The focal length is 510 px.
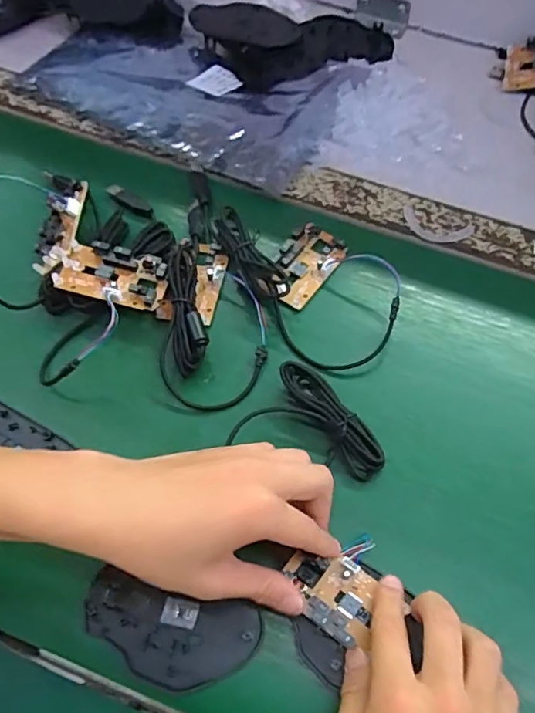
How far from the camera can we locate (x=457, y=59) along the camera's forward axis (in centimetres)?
61.6

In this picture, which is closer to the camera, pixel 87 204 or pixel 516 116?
pixel 87 204

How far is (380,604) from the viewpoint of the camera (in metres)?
0.278

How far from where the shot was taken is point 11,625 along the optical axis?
0.321 meters

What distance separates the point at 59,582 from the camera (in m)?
0.334

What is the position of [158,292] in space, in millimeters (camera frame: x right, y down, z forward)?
(-82, -43, 423)

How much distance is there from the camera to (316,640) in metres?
0.290

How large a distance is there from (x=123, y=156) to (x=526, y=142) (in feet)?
1.280

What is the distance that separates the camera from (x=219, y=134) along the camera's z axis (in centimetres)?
53.2

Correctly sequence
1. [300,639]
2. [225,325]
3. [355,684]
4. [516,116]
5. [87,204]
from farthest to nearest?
[516,116] > [87,204] > [225,325] > [300,639] > [355,684]

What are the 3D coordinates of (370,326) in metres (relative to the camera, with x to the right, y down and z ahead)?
(0.084, -0.020, 0.413)

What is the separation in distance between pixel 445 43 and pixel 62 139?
42.5 centimetres

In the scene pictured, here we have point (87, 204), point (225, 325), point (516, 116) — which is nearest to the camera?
point (225, 325)

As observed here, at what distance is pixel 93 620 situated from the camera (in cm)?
30.4

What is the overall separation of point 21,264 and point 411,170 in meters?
0.367

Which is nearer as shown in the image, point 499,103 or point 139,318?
point 139,318

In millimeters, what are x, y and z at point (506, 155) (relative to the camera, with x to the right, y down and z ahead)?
(233, -186, 519)

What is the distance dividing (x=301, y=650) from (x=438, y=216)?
38.0cm

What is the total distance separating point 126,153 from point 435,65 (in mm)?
342

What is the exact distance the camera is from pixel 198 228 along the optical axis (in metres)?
0.464

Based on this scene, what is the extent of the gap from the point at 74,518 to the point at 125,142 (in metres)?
0.404

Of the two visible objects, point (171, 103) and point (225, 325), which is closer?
point (225, 325)

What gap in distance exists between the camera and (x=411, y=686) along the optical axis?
0.734 ft
